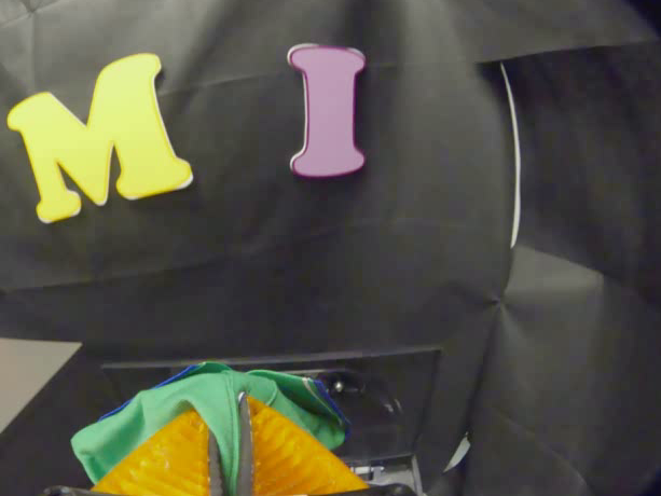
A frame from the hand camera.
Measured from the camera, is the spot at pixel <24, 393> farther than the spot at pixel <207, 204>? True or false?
False
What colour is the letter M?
Yellow.
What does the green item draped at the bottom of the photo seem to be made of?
Fabric.
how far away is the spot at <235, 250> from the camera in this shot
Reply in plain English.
Measured from the camera, the spot at <235, 250> is 65.6 cm away.
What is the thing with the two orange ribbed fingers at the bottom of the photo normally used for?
It is used for gripping and holding objects.
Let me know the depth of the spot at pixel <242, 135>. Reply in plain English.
Seen from the camera, the spot at pixel <242, 135> lies at a depth of 57.7 cm.
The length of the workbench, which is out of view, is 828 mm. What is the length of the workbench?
828 mm.
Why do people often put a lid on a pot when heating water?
A lid keeps the heat in, so the water boils faster.
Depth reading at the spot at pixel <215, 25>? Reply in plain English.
The photo places the spot at pixel <215, 25> at a depth of 48.4 cm.
